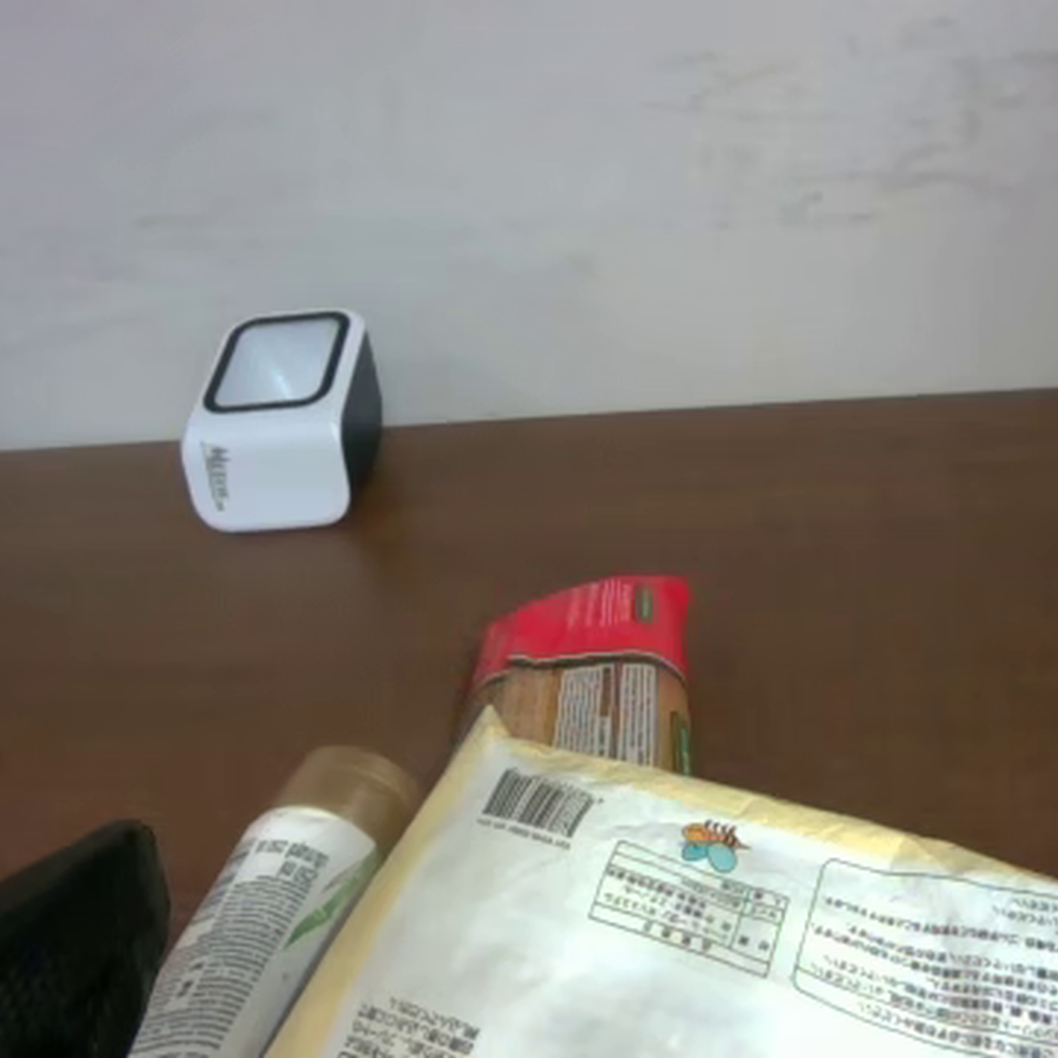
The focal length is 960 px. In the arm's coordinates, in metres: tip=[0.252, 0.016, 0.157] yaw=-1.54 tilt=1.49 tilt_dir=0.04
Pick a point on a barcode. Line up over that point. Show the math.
Barcode: pixel (533, 803)
Going straight down, the gripper lands: below the image
Offset right in the image ≈ -0.034 m
Offset up in the image ≈ 0.107 m
Image right, in the arm's axes = (cos(yaw), sin(yaw)) = (cos(-1.54), sin(-1.54)) = (0.031, -1.000)
Image up, in the arm's axes = (-sin(yaw), cos(yaw)) = (1.000, 0.031)
Move = offset right × image right + offset up × image up = -0.034 × (0.031, -1.000) + 0.107 × (1.000, 0.031) = (0.106, 0.037) m
Goal = tip + move = (0.252, 0.016) + (0.106, 0.037) = (0.358, 0.053) m
Distance to move = √(0.106² + 0.037²) = 0.112 m
Lined up to begin with (within 0.02 m)? 0.112 ≥ 0.02, so no
